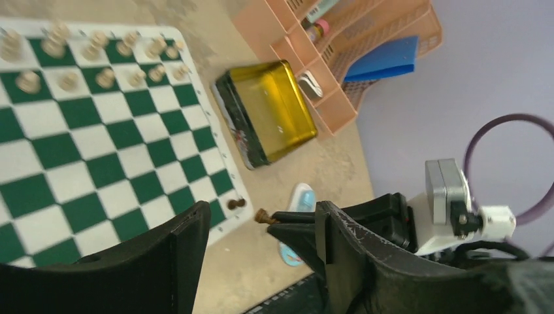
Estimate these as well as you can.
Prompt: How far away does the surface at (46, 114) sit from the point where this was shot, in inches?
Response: Maybe 11.9 inches.

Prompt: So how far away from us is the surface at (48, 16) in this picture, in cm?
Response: 32.7 centimetres from the camera.

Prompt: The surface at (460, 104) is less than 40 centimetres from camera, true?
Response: no

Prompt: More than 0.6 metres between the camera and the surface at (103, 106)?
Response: no

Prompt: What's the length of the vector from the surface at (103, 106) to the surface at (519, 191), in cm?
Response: Around 82.5 centimetres.

